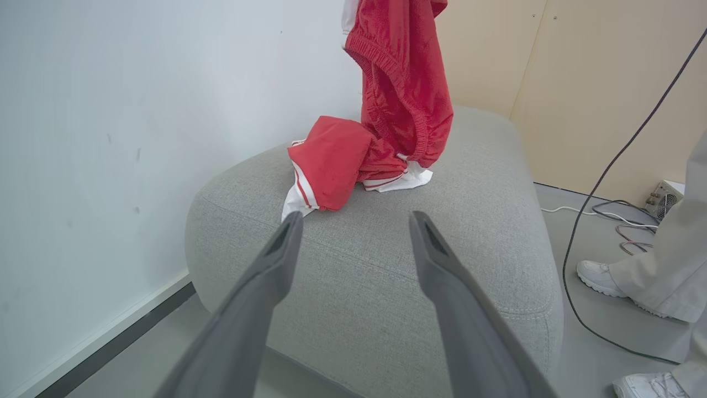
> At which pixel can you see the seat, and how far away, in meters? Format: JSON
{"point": [387, 276], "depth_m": 0.309}
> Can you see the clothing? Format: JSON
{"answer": true}
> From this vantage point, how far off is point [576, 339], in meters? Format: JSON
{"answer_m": 0.632}
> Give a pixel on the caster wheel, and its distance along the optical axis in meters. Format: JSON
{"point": null, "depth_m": null}
